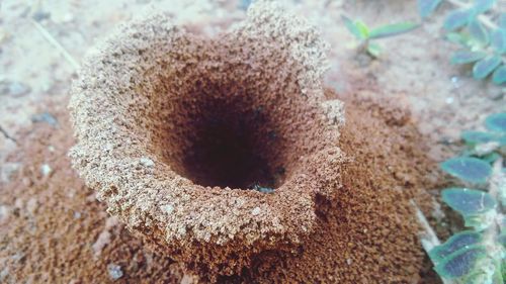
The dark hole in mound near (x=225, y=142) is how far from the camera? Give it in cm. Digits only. 12.0
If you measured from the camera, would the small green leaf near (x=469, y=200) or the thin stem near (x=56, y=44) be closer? small green leaf
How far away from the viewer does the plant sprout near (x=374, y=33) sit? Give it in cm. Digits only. 13.3
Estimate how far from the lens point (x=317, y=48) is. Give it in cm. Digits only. 10.6
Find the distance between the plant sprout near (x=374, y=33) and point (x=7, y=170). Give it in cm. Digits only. 6.5
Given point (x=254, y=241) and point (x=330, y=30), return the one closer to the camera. point (x=254, y=241)
